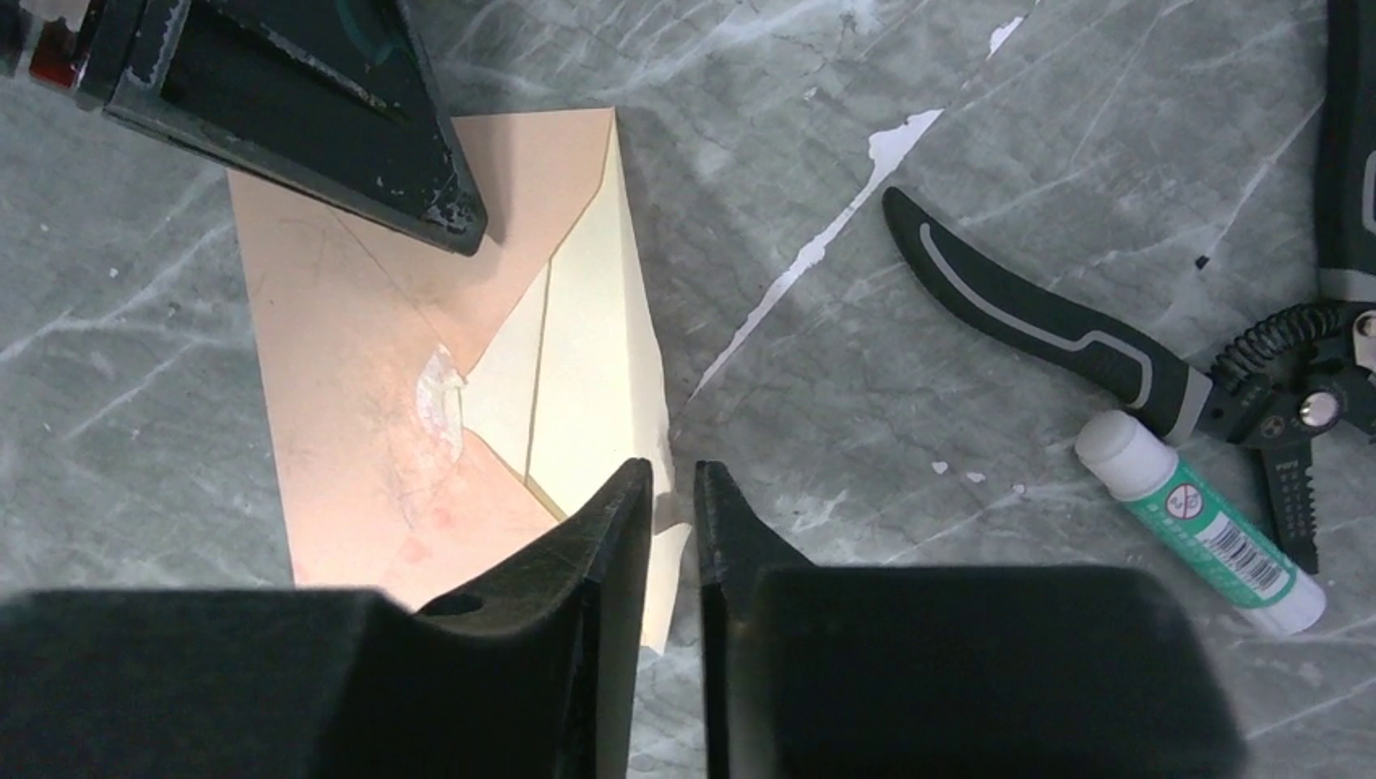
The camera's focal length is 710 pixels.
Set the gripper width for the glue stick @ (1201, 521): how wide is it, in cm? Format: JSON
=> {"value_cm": 1.9}
